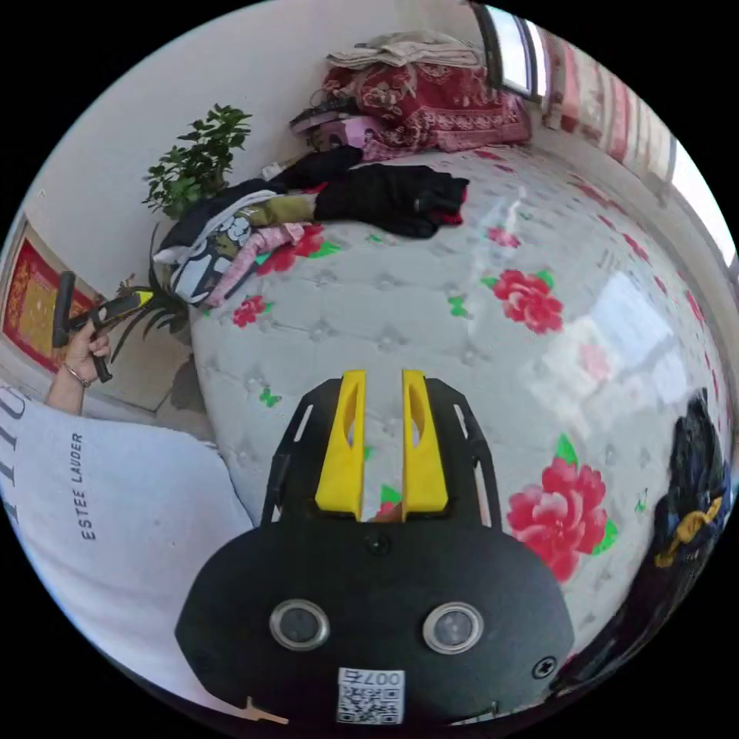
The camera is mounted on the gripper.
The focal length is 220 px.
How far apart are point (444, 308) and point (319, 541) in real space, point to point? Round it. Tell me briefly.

Best guess: 33 cm.

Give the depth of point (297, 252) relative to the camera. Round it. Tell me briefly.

Point (297, 252) sits about 42 cm away.

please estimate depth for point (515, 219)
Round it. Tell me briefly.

I'd say 37 cm.

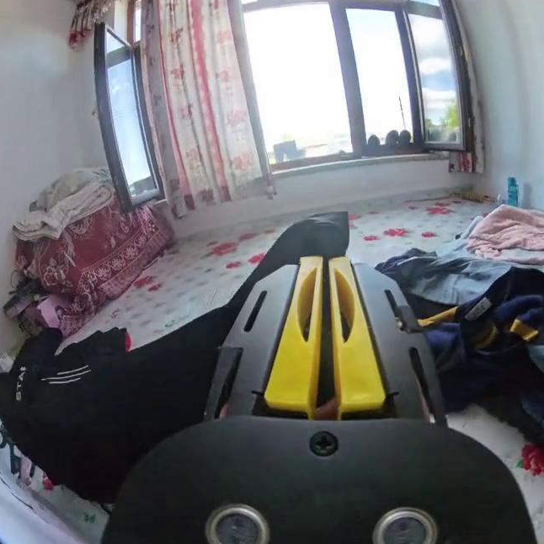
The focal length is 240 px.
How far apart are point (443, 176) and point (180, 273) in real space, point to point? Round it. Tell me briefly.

Best guess: 218 cm.

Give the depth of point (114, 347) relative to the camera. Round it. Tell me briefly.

Point (114, 347) sits about 78 cm away.

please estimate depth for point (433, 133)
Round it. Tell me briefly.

I'd say 152 cm.

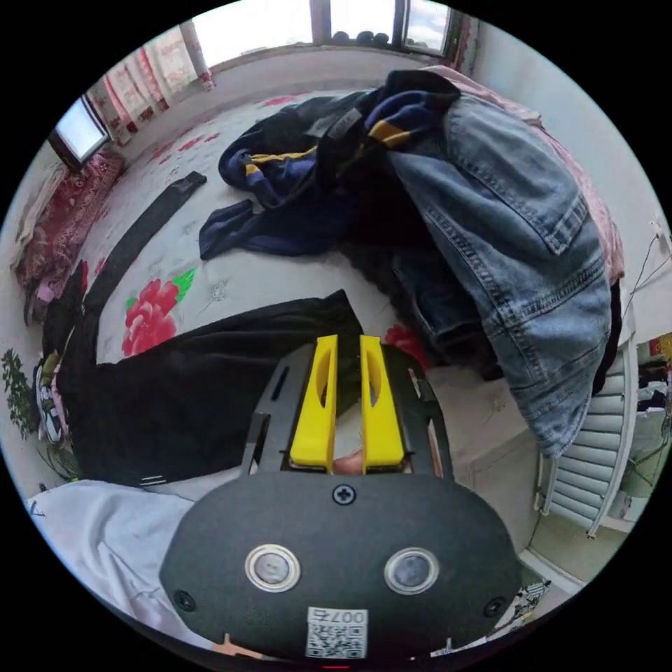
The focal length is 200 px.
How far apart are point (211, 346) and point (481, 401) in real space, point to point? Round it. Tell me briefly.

Best guess: 44 cm.

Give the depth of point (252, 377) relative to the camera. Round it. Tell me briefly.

Point (252, 377) sits about 27 cm away.

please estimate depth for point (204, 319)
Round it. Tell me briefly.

I'd say 29 cm.

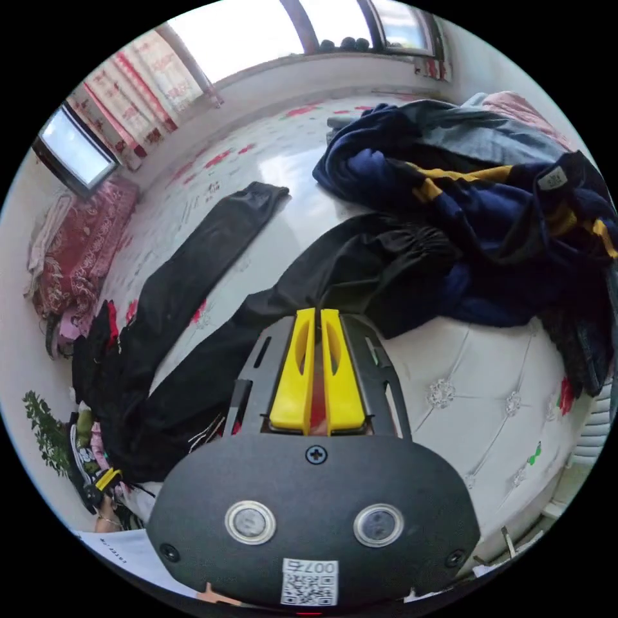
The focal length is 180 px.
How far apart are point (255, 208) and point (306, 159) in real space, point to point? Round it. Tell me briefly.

Best guess: 23 cm.

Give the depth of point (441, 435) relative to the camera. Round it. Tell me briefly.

Point (441, 435) sits about 15 cm away.

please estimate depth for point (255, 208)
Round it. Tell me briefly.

I'd say 31 cm.

